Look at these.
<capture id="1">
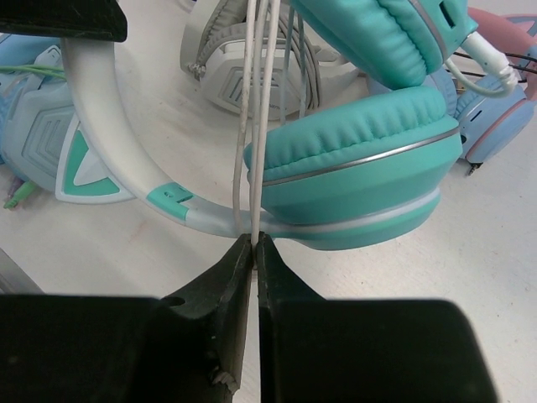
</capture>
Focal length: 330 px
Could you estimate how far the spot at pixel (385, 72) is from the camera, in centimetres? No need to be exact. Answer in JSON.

{"value_cm": 13}

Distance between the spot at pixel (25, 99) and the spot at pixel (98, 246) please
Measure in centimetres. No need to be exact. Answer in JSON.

{"value_cm": 15}

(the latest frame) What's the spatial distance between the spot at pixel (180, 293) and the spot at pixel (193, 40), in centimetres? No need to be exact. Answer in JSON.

{"value_cm": 29}

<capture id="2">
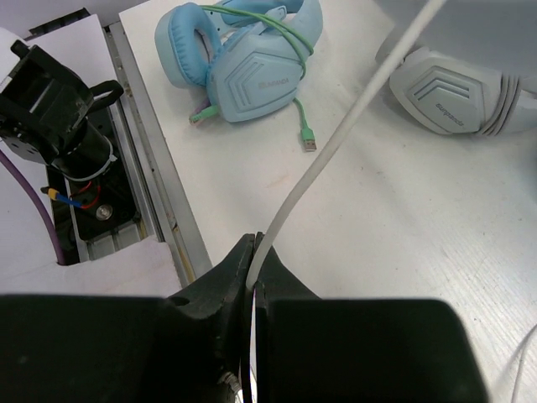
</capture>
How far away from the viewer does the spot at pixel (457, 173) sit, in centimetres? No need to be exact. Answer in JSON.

{"value_cm": 34}

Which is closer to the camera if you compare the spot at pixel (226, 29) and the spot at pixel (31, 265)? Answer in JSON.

{"value": "spot at pixel (31, 265)"}

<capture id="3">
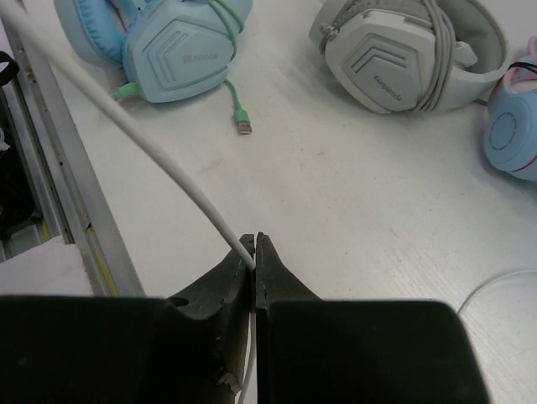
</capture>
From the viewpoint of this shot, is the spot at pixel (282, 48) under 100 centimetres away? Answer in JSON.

{"value": true}

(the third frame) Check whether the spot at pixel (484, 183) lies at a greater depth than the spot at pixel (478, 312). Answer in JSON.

{"value": true}

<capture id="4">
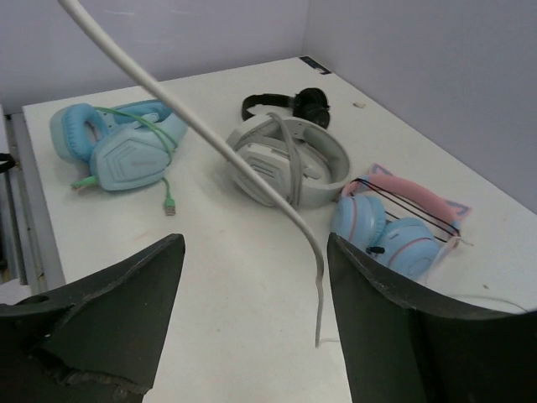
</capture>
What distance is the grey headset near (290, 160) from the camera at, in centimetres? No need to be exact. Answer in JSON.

{"value_cm": 45}

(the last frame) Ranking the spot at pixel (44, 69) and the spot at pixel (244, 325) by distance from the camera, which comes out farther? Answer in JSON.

{"value": "spot at pixel (44, 69)"}

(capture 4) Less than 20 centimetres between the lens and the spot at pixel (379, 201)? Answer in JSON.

{"value": false}

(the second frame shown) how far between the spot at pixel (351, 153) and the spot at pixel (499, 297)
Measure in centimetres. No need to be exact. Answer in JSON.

{"value_cm": 20}

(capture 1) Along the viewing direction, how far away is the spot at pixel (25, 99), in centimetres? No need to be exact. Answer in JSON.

{"value_cm": 28}

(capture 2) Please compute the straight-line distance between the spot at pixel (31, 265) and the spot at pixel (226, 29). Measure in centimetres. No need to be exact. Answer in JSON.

{"value_cm": 39}

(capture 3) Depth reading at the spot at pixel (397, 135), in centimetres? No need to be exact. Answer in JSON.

{"value_cm": 34}

